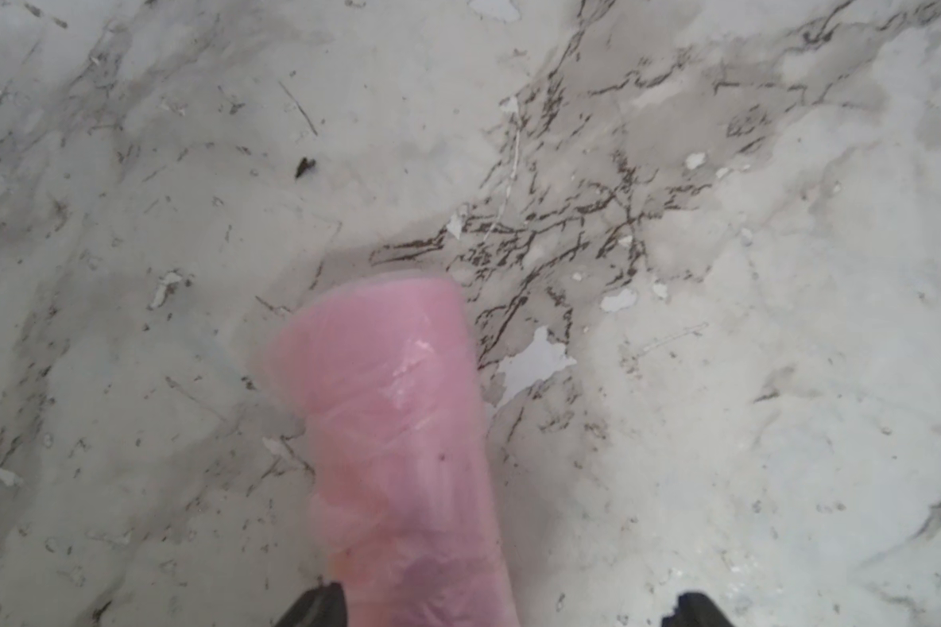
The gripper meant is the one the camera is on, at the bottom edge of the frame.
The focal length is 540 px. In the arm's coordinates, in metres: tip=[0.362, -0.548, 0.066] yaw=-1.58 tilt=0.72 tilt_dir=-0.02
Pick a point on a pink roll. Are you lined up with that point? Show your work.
Pink roll: at (396, 418)
Going straight down, the gripper lands at: (497, 576)
Error right in the picture: about -0.023 m
Error up in the picture: about 0.033 m
Picture right, in the arm's axes = (cos(yaw), sin(yaw)) = (cos(-1.58), sin(-1.58)) = (-0.009, -1.000)
Picture up, in the arm's axes = (-sin(yaw), cos(yaw)) = (1.000, -0.009)
Move = error right * picture right + error up * picture up = -0.023 * (-0.009, -1.000) + 0.033 * (1.000, -0.009) = (0.033, 0.023) m
New position = tip + move = (0.362, -0.548) + (0.033, 0.023) = (0.395, -0.525) m
Length of the move = sqrt(0.033^2 + 0.023^2) = 0.040 m
Lined up (within 0.02 m)? 0.040 >= 0.02, so no
